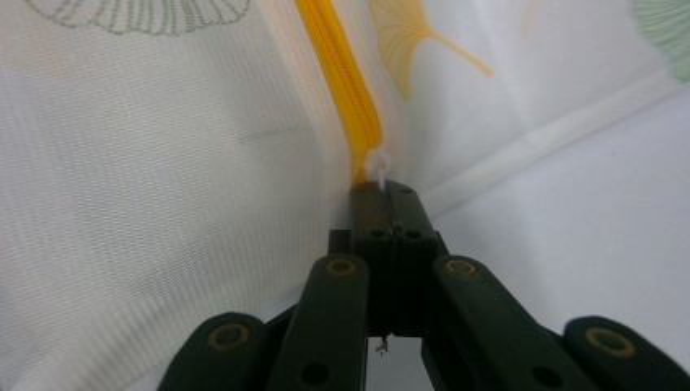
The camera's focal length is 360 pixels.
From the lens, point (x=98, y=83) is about 88 mm away.
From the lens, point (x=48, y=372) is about 89 mm away.
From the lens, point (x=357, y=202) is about 94 mm away.
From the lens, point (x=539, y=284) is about 154 mm away.
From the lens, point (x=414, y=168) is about 127 mm away.
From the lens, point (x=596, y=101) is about 156 mm away.
